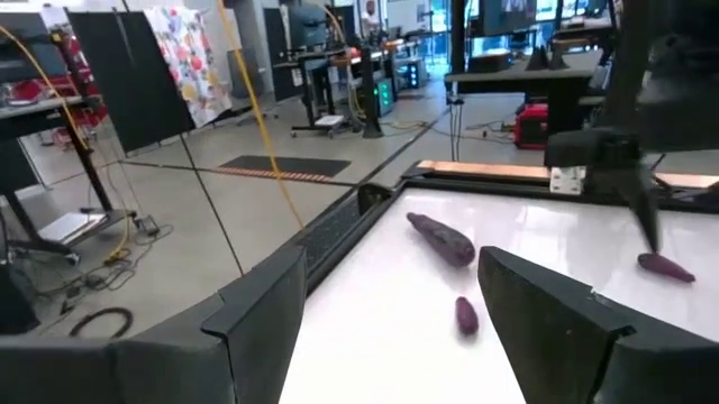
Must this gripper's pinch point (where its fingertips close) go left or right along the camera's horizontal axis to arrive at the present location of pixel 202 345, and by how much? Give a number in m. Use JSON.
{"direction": "left", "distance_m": 0.034}

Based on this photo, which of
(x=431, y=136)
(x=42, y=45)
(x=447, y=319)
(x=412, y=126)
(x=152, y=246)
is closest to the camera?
(x=447, y=319)

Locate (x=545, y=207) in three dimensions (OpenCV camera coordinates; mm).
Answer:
(329, 2, 652)

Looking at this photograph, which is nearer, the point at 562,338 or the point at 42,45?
the point at 562,338

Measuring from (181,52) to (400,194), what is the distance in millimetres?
5666

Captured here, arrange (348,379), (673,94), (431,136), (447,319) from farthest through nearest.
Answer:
(431,136) > (447,319) > (348,379) > (673,94)

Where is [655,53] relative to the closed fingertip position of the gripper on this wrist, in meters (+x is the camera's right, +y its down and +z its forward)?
(0.189, -0.123, 0.135)

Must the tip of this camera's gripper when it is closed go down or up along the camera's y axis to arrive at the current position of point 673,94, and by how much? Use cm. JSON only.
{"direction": "up", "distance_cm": 8.9}

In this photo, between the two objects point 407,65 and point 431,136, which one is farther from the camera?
point 407,65

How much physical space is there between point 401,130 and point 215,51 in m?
3.442

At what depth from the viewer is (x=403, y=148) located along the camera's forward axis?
12.382 feet

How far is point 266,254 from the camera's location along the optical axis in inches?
89.49

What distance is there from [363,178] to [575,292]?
312.5 centimetres

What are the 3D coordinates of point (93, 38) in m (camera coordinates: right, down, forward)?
(-3.148, -1.961, 4.220)

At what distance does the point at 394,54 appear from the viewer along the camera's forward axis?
523.5 cm

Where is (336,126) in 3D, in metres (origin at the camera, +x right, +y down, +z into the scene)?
(-0.336, -1.027, 4.701)

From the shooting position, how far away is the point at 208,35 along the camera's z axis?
5577 millimetres

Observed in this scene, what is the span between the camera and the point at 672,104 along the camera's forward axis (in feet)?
0.737

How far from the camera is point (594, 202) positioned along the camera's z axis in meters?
0.639

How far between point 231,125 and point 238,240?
3.834 meters

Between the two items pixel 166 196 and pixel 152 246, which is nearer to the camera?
pixel 152 246

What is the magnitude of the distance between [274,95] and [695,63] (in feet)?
21.108

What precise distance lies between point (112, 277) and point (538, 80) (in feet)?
8.228

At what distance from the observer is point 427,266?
1.760 feet

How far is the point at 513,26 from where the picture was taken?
129.3 centimetres

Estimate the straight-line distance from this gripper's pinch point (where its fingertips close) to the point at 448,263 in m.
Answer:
0.449

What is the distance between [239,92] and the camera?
6.105 m
